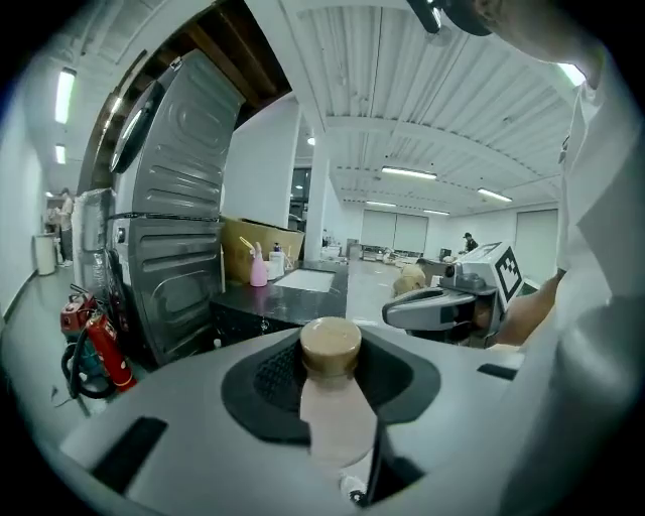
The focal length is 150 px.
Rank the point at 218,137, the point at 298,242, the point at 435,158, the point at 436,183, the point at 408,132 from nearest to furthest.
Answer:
1. the point at 218,137
2. the point at 298,242
3. the point at 408,132
4. the point at 435,158
5. the point at 436,183

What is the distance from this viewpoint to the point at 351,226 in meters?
5.173

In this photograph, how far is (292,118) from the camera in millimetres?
1381

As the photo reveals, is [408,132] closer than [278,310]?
No

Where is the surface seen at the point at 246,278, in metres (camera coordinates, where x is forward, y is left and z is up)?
(1.034, 0.571, -0.164)

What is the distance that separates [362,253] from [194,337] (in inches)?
216.40

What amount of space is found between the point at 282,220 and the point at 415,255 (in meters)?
5.023

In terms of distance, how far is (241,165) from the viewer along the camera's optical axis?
1.520 m

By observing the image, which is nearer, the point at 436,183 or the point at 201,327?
the point at 201,327

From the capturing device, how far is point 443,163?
2.386 metres

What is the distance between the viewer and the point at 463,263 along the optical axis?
0.558ft

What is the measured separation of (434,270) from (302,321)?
124.83 inches

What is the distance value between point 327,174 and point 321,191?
1.122 feet

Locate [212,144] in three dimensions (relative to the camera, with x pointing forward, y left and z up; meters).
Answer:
(0.583, 0.590, 0.588)

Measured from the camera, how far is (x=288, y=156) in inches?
56.99

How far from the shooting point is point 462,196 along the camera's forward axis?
11.122 feet

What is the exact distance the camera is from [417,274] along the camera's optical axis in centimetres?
257.6

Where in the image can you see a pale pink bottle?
(338, 424)

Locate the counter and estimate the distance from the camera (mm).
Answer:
(265, 297), 585 mm
